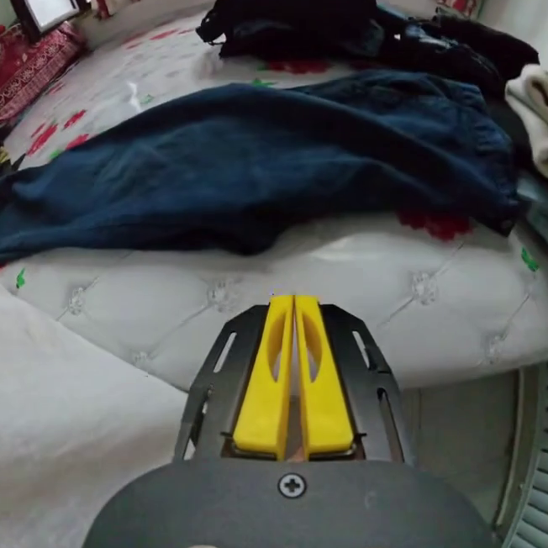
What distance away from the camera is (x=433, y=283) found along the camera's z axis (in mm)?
224

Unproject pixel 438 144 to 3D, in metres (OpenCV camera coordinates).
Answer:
(0.202, -0.170, 0.232)

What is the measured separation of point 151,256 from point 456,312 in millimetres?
346

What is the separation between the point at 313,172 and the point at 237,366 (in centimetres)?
19.5

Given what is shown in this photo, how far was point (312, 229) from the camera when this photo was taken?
0.252 m

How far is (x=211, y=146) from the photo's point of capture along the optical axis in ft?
0.745

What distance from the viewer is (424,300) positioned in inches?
8.54

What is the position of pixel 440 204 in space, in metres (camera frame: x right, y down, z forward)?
(0.196, -0.088, 0.234)

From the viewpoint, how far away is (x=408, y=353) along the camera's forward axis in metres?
0.201

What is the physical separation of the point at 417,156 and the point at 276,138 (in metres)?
0.155

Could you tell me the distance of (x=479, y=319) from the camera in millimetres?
208

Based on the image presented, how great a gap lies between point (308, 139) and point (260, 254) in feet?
0.427

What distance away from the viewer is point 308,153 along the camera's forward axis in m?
0.223

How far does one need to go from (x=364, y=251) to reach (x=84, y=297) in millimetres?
327

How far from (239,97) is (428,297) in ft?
0.953

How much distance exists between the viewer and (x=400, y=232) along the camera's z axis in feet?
0.823

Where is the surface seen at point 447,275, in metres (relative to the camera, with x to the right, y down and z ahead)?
(0.198, -0.004, 0.227)

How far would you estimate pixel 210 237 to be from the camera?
237mm
